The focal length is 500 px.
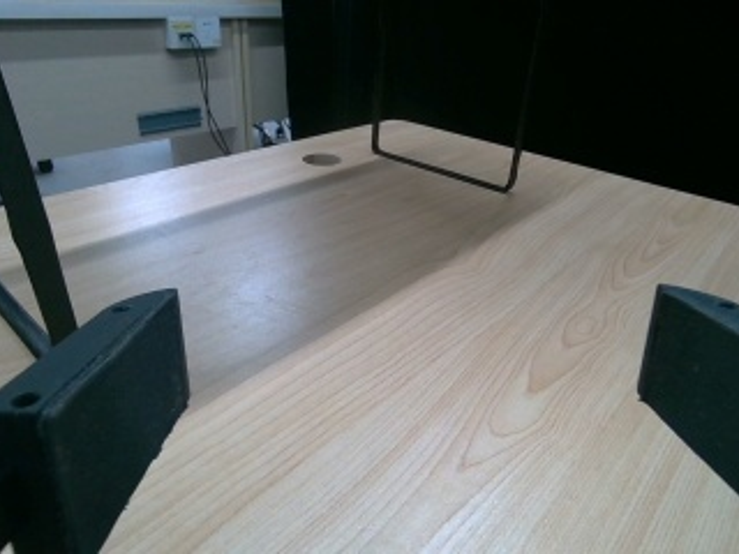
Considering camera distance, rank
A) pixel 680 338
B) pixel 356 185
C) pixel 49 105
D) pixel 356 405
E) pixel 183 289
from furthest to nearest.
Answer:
1. pixel 49 105
2. pixel 356 185
3. pixel 183 289
4. pixel 356 405
5. pixel 680 338

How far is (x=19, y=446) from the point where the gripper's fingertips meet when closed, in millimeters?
75

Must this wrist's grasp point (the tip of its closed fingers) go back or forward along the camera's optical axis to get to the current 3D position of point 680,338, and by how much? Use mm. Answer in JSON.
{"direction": "back", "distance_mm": 23}

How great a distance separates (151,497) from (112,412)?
0.195 metres

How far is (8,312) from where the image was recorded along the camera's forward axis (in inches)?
13.15

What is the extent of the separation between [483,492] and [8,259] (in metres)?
0.414

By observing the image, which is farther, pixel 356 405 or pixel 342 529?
pixel 356 405

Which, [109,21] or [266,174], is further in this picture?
[109,21]

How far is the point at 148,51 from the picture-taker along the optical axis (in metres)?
1.559

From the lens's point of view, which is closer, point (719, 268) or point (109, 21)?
point (719, 268)

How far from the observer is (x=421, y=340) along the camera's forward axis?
35.0cm

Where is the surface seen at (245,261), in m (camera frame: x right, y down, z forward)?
(-0.108, -0.013, 0.436)

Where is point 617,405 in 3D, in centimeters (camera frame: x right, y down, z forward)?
(14.9, 7.7, 30.3)

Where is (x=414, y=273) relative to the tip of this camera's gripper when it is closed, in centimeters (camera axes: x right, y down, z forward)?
(3.1, -1.1, 31.8)

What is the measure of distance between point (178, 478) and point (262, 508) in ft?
0.149

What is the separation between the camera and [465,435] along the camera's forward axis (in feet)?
0.907

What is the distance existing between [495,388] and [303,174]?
0.415 m

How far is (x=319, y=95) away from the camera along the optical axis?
1689mm

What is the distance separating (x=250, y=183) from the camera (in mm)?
600

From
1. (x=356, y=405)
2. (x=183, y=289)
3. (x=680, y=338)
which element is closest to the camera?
(x=680, y=338)

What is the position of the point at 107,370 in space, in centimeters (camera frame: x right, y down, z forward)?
(-3.6, 1.3, 6.8)

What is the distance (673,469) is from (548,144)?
3.201 ft

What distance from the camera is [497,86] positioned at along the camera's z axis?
3.903ft

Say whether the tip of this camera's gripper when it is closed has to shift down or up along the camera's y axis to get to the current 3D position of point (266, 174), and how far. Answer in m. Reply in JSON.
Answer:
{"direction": "up", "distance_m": 0.137}

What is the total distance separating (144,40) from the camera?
5.029 ft

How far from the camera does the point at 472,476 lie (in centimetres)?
25.2

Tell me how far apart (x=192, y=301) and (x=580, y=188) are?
50.5 cm
